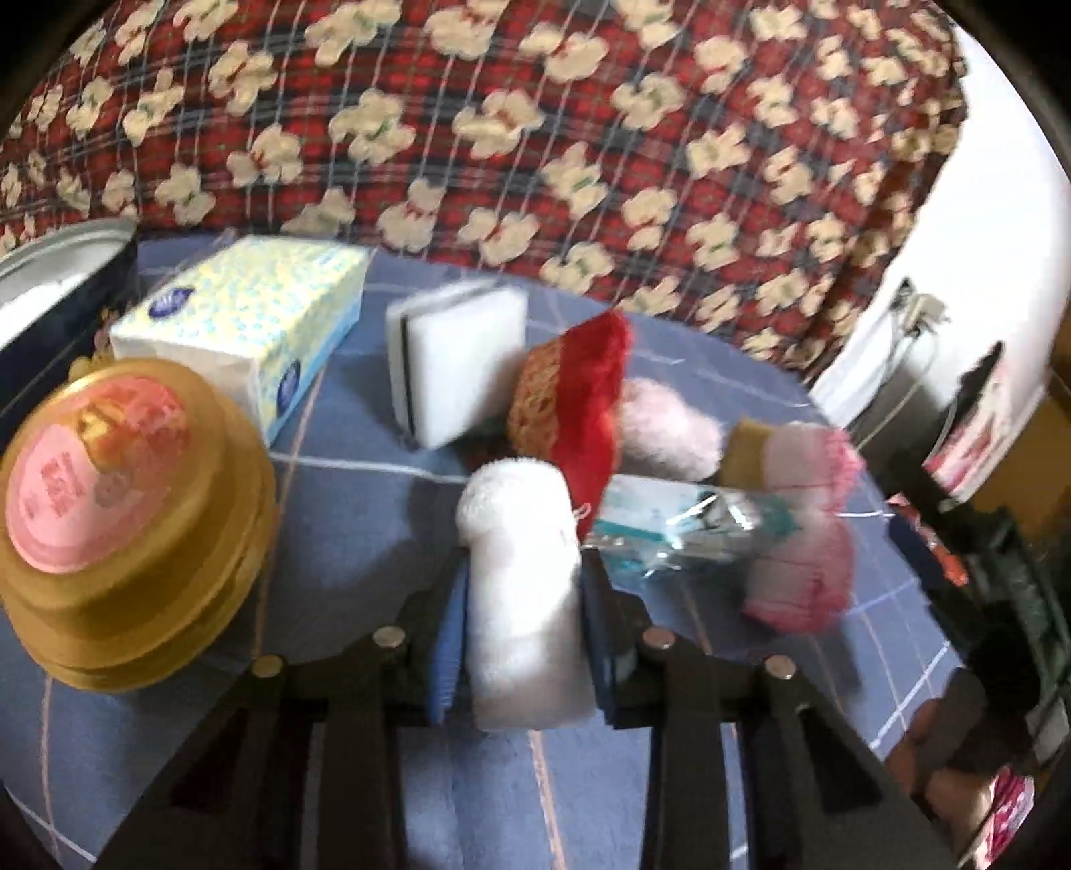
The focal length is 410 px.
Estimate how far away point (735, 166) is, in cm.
32.9
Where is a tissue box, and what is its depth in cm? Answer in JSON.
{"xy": [258, 315], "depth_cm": 13.3}
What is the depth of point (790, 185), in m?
0.336
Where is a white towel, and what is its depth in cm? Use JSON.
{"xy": [526, 660], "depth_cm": 9.1}
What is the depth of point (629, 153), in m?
0.318
